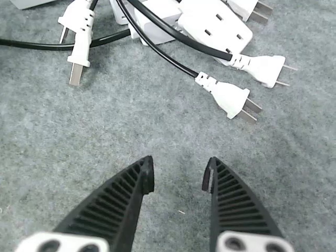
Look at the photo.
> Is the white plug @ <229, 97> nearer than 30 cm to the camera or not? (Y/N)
Y
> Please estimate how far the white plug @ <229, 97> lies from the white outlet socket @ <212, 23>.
6.5 cm
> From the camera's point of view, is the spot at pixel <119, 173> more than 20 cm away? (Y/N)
N
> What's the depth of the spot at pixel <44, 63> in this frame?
20.7 cm
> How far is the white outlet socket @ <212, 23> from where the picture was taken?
19.7 cm
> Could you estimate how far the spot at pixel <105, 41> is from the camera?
20.5 cm
